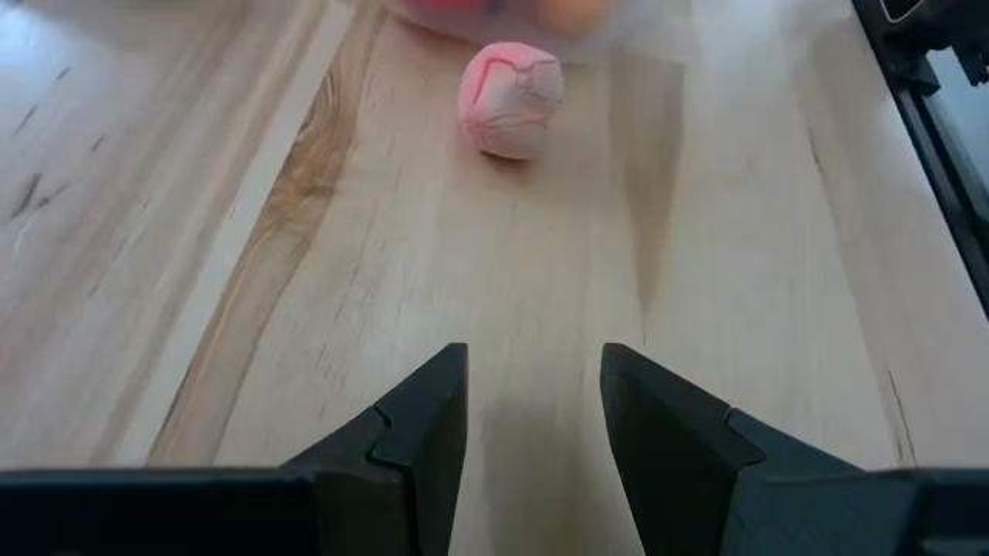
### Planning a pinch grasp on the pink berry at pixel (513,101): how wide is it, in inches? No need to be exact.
1 in

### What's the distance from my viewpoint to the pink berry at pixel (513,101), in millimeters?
134 mm

